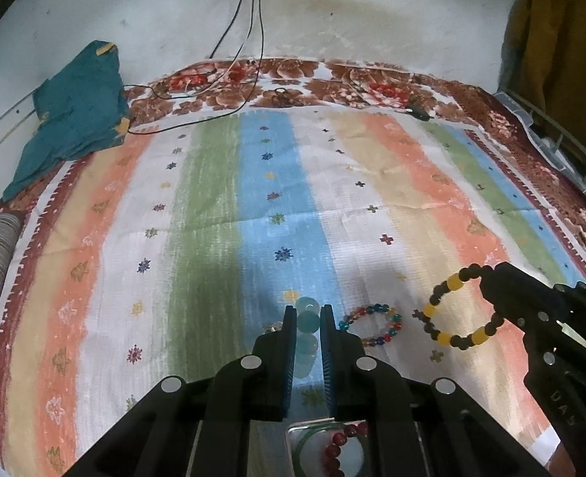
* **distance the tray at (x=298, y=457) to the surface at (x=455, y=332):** 227 mm
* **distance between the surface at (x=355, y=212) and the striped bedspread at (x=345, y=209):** 16 mm
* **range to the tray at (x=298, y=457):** 170 mm
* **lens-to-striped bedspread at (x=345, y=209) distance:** 383 mm
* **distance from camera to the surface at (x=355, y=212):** 378 mm
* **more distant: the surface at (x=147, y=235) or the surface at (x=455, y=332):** the surface at (x=147, y=235)
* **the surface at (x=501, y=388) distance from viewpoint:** 194 mm
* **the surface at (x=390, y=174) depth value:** 457 mm
